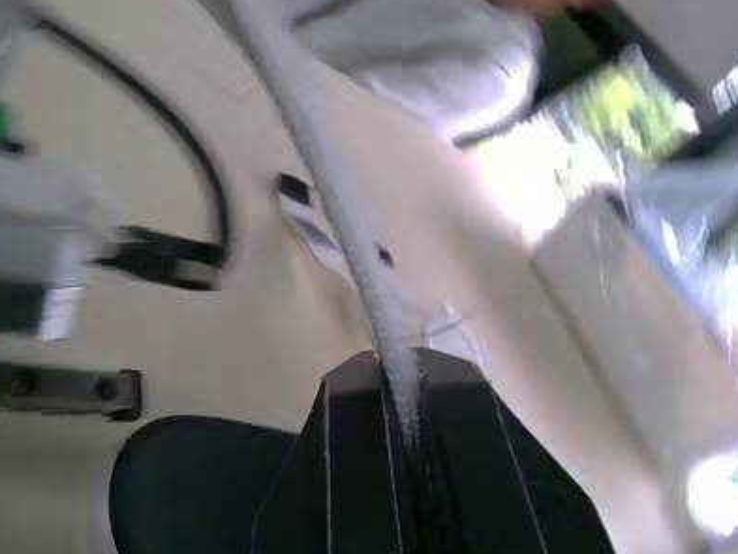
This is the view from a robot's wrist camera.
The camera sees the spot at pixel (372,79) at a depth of 904 mm.
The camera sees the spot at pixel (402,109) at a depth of 858 mm.
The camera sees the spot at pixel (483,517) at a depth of 62 mm.
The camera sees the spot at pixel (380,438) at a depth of 71 mm.
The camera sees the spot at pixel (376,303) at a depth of 82 mm.
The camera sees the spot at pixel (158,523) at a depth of 185 mm.
